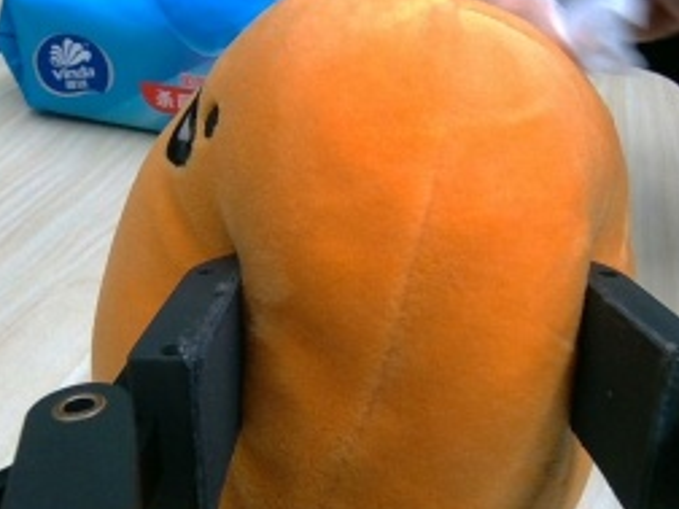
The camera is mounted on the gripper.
| depth of the point at column 486, row 354 | 0.079 m |
| distance camera to the point at column 642, row 203 | 0.292 m |
| distance camera to the point at column 583, row 305 | 0.087 m |
| distant one of the point at column 588, row 130, the point at column 664, row 429 | the point at column 588, row 130 |
| the point at column 184, row 57 vs the point at column 278, row 410 closest | the point at column 278, row 410 |
| 3D distance between the point at column 184, row 57 and the point at column 588, row 130 | 0.206 m |
